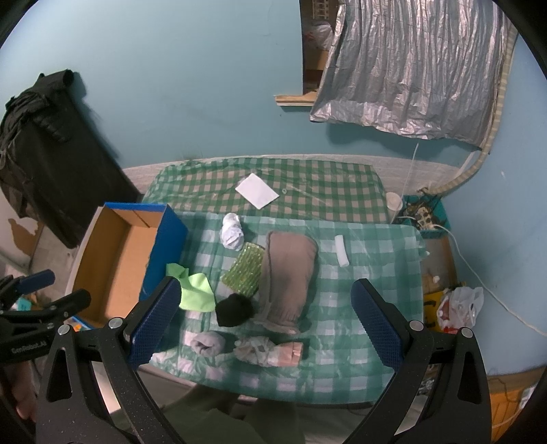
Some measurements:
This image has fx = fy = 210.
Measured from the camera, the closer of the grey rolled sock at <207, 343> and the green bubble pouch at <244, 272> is the grey rolled sock.
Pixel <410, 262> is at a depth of 38.7 centimetres.
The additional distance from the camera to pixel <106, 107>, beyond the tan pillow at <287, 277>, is 33.1 centimetres.
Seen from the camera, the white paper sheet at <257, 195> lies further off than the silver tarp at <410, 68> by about 48.6 centimetres.
